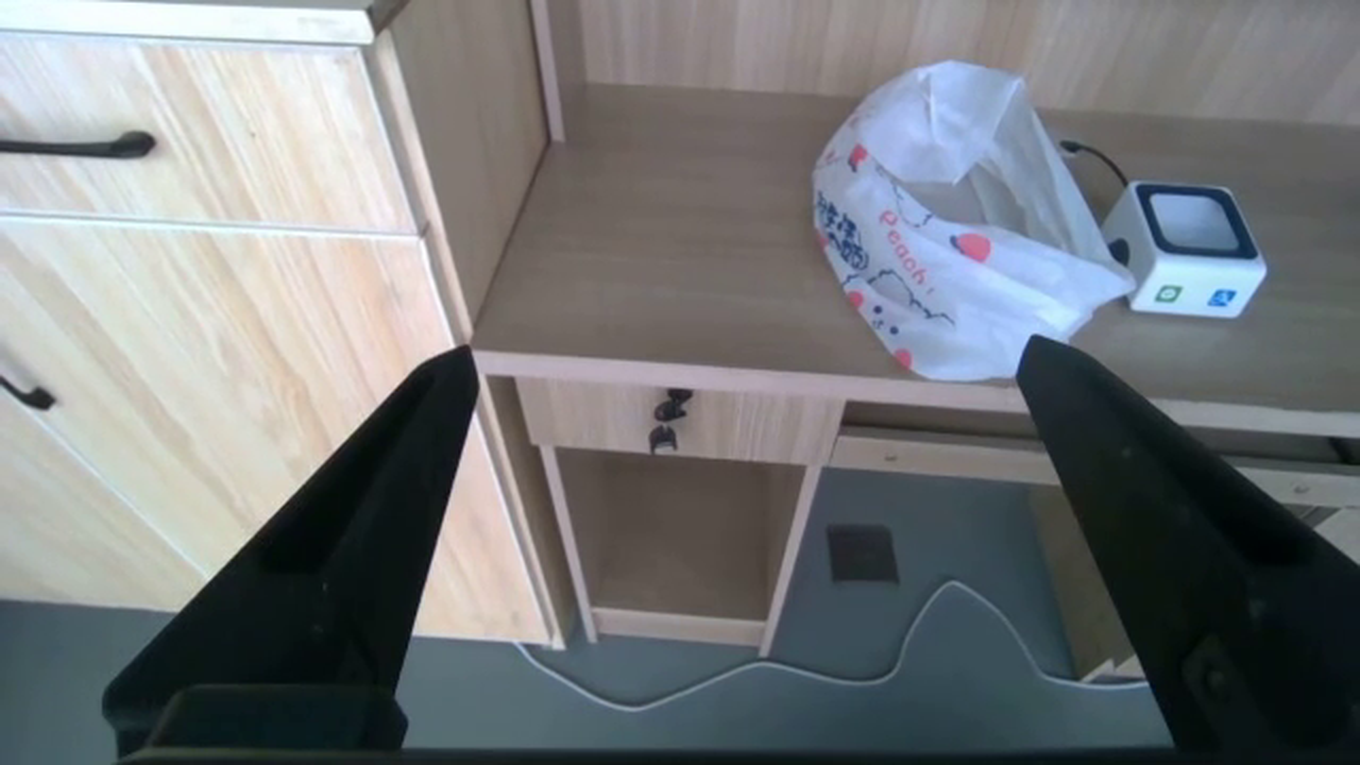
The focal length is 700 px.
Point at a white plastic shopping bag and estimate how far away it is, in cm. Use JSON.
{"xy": [974, 266], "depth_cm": 47.4}
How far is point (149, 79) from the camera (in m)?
0.378
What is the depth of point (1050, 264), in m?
0.463
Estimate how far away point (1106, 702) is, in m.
0.963
